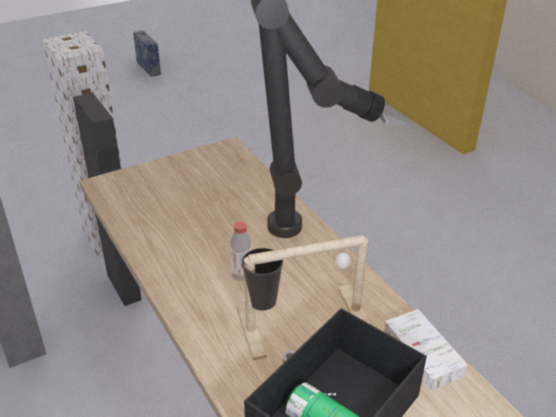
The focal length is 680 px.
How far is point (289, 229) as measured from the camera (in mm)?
1735

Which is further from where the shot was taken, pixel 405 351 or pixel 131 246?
pixel 131 246

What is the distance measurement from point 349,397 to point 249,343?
0.24 meters

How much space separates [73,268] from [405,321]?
179.0 cm

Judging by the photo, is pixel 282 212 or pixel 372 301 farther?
pixel 282 212

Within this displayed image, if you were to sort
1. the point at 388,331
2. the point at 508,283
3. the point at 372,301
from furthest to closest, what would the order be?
the point at 508,283
the point at 372,301
the point at 388,331

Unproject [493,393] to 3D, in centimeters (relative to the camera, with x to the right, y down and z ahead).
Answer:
(43.5, 37.3, 136.4)

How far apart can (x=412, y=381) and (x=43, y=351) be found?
1.63 metres

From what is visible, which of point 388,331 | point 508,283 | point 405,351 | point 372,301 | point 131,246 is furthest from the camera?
point 508,283

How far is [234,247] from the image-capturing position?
1.57 meters

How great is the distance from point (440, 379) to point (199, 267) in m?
0.63

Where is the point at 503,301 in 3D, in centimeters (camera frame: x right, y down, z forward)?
(90.6, 37.3, 271.1)

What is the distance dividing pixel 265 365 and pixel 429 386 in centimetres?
33.8

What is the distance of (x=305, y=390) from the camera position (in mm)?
1273

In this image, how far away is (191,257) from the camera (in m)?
1.69

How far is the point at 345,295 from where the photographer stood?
5.147ft

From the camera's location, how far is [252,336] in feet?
4.81

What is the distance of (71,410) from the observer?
2278 mm

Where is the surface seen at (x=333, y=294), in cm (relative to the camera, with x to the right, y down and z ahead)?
(13.2, 20.2, 158.9)

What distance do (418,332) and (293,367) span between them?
1.007 ft

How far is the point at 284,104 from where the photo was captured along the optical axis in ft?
5.05

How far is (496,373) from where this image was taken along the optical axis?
2.42 metres
